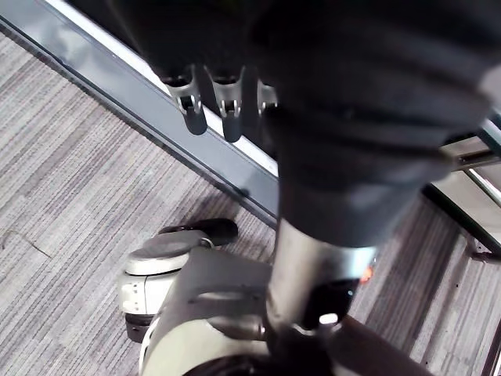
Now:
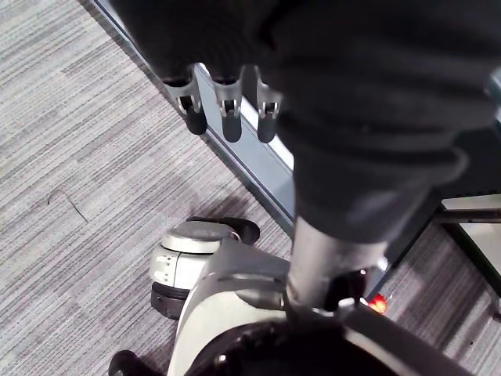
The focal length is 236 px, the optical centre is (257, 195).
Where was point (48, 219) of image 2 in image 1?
[8, 265]
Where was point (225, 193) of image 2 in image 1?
[194, 196]
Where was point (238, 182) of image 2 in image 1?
[205, 182]
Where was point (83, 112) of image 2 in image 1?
[19, 142]
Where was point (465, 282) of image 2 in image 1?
[440, 230]
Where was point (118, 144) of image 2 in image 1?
[66, 168]
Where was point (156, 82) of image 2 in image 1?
[93, 94]
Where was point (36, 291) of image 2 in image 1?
[14, 342]
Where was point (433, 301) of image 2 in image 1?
[414, 255]
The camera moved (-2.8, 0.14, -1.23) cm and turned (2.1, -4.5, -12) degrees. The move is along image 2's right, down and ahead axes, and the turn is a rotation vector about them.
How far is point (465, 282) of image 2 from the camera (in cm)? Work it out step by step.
In image 1: (440, 230)
Lens distortion: small
Corrected for the turn = (440, 230) rotated by (-2.1, 4.5, 12) degrees = (460, 284)
Shift in x = 460 - 465 = -5 px, too small to triangulate
Depth by eye ~ 70.4 cm
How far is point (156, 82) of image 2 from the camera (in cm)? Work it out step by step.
In image 1: (93, 94)
Lens distortion: small
Corrected for the turn = (93, 94) rotated by (-2.1, 4.5, 12) degrees = (143, 80)
Shift in x = 143 - 156 = -13 px
Pixels from centre = 143 - 257 = -114 px
Depth = (focal length * move right - pixels from centre * move ahead) / shift = (236 * (-2.8) - (-114) * (-1.23)) / (-13) = (-660.8 - 140.22) / (-13) = -801.02 / (-13) = 61.6 cm
